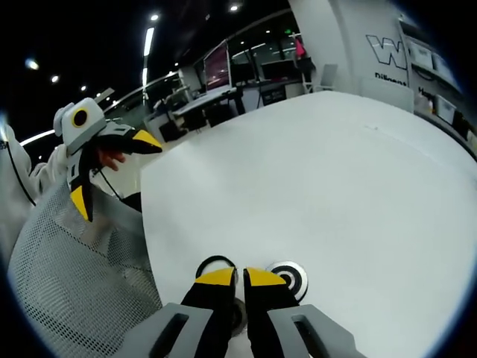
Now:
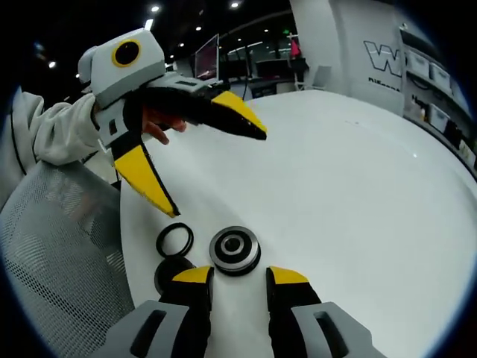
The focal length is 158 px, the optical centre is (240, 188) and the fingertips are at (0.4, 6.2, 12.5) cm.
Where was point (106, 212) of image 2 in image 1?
[121, 228]
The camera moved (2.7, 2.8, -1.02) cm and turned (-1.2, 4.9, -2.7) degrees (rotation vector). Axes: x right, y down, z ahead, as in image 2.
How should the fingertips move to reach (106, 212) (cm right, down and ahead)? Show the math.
Same point in image 1: (121, 228)
Lens distortion: too large to triangulate
Estimated depth ≈ 20.2 cm
Right of the camera ≈ -23.5 cm
Down from the camera ≈ 4.1 cm
Offset = (right, down, depth) - fingertips = (-23.5, 4.1, 20.2) - (0.4, 6.2, 12.5) = (-23.9, -2.1, 7.7) cm
Would the fingertips close on that exact spot? no
